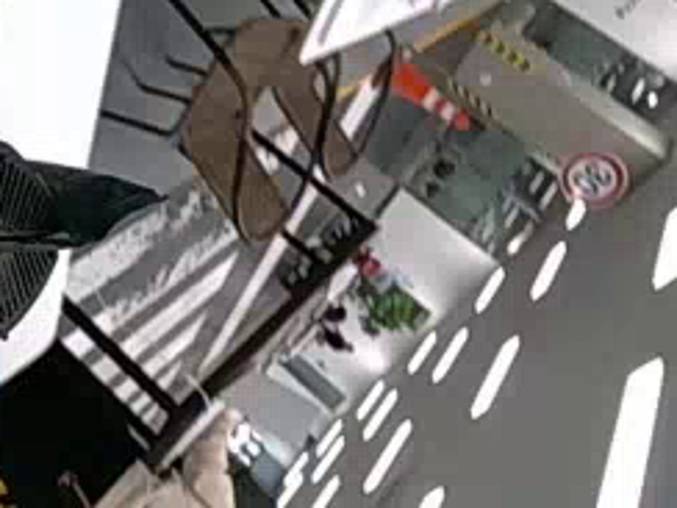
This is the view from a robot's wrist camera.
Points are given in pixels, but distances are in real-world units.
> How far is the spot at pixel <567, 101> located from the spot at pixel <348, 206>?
Approx. 632.5 cm.
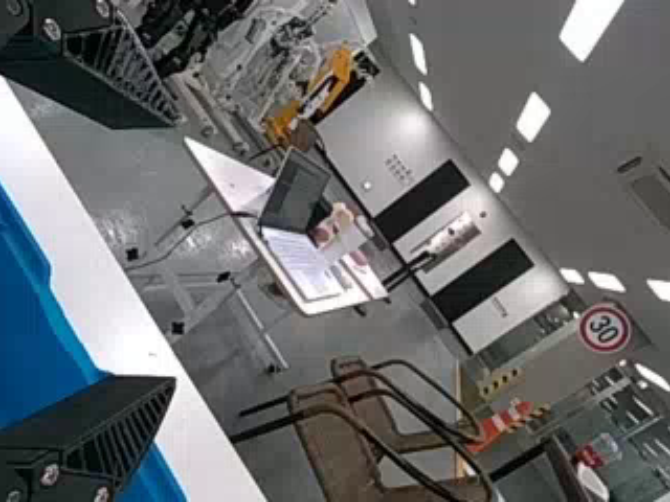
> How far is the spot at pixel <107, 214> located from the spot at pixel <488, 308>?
Approx. 844.6 cm.
